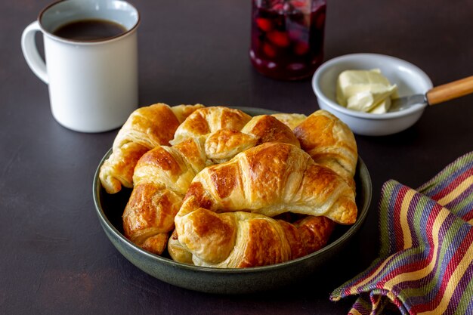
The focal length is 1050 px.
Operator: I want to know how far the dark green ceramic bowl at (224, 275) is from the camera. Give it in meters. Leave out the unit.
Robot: 0.762
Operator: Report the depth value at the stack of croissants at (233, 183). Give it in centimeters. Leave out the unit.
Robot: 77.9
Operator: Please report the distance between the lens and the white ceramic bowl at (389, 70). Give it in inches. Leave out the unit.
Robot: 42.4
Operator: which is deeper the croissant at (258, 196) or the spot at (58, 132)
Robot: spot at (58, 132)
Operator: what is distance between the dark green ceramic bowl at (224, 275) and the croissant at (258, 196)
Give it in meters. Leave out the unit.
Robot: 0.063
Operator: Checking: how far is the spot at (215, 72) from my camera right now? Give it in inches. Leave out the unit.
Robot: 44.2
